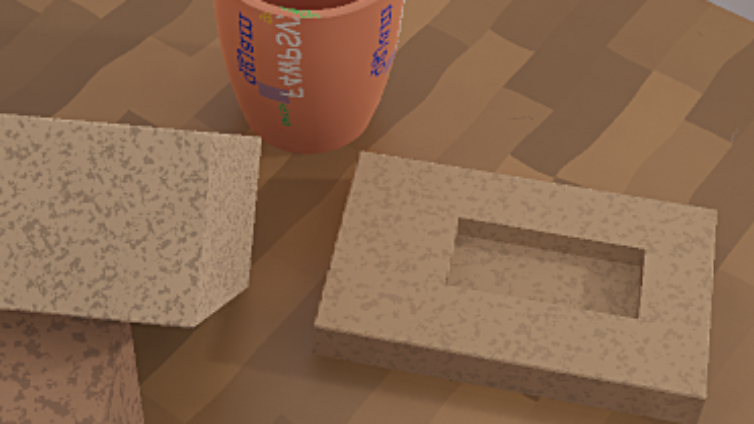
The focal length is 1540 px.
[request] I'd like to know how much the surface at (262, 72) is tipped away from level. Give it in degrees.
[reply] 86
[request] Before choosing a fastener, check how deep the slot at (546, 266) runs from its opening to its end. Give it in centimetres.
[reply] 0.8
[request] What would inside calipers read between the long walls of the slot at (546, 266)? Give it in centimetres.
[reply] 2.5
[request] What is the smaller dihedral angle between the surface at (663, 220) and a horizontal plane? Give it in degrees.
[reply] 0
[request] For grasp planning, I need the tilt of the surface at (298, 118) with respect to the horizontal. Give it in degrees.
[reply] 80
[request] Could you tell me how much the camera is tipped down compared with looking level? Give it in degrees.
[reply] 50
